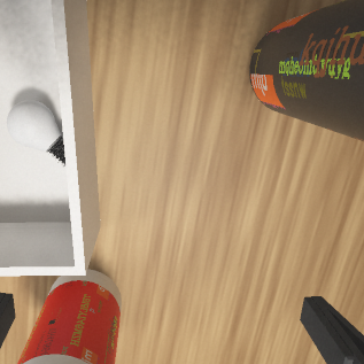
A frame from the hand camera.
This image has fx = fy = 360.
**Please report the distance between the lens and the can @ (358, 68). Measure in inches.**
Around 4.2 inches.

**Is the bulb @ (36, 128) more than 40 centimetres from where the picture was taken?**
No

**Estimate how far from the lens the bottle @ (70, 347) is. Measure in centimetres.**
Its depth is about 18.1 centimetres.

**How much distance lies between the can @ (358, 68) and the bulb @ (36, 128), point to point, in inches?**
I get 6.1 inches.

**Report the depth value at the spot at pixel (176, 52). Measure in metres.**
Looks like 0.215 metres.

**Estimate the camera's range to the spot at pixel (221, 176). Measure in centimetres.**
Estimated at 24.1 centimetres.

